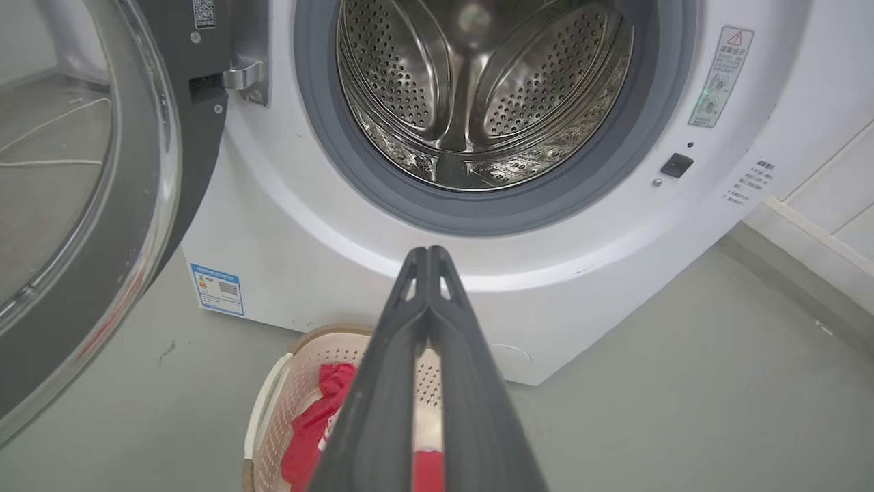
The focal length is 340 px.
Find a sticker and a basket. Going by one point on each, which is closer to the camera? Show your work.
Sticker: at (735, 38), depth ≈ 25.4 cm
Basket: at (332, 344), depth ≈ 47.2 cm
Compare the depths: 25.4 < 47.2
Closer to the camera: sticker
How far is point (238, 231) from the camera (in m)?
0.414
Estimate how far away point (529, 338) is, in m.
0.516
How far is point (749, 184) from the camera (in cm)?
31.5
